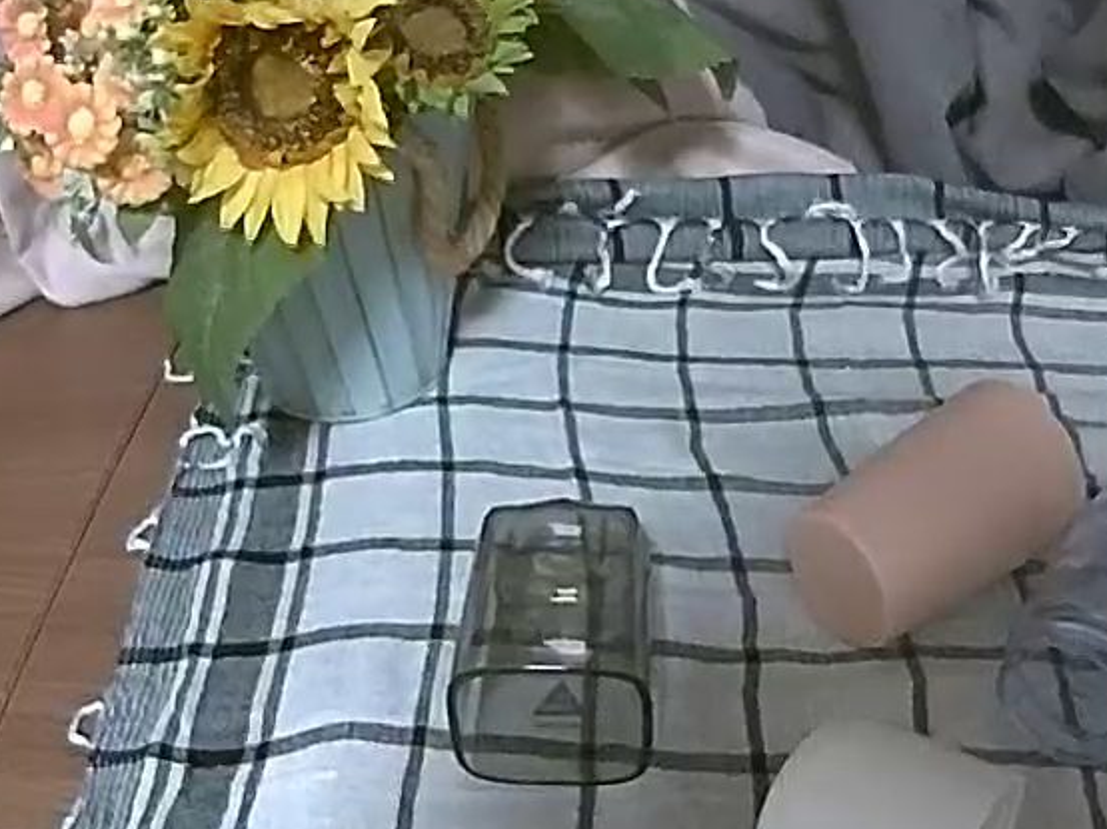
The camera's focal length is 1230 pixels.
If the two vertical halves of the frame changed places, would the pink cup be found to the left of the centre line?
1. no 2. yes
2.
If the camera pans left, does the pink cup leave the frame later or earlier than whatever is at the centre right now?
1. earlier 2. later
1.
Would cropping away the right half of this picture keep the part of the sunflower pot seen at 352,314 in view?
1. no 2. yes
2.
